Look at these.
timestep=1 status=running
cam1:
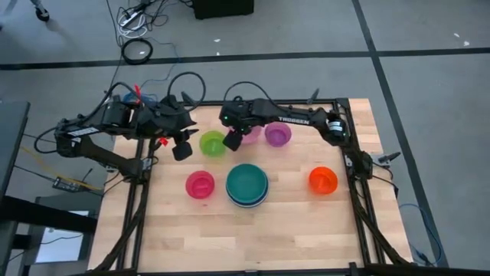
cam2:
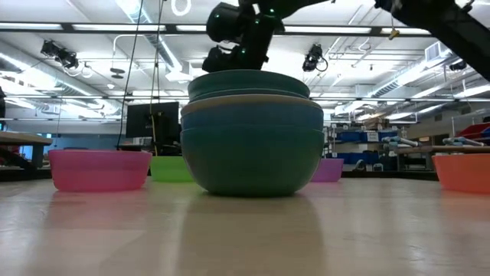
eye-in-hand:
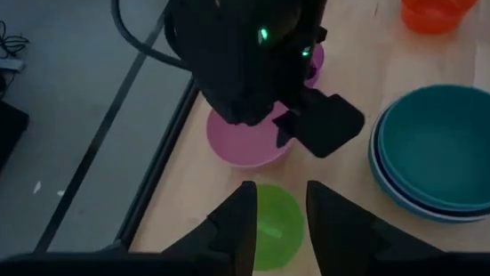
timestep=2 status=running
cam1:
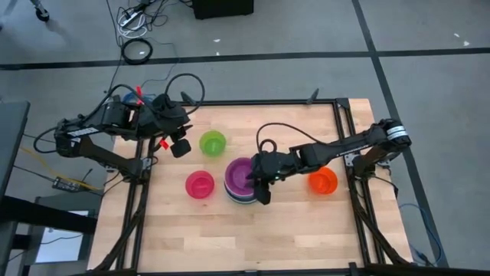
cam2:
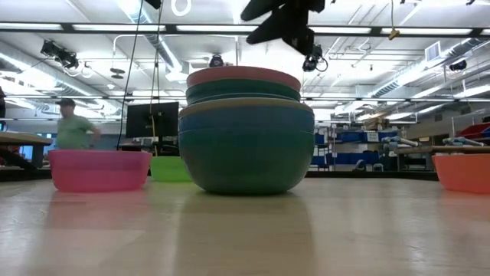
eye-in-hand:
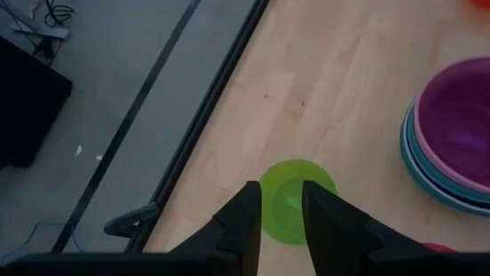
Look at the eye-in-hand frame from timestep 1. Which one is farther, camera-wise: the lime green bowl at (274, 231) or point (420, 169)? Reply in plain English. Probably the lime green bowl at (274, 231).
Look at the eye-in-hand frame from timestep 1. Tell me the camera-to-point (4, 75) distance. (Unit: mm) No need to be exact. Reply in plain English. Roughly 2087 mm from the viewpoint.
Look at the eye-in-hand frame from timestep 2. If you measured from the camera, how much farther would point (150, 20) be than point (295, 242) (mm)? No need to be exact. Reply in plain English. Point (150, 20) is farther by 1524 mm.
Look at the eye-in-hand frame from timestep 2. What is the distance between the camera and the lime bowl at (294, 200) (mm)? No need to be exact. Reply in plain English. 438 mm or so.
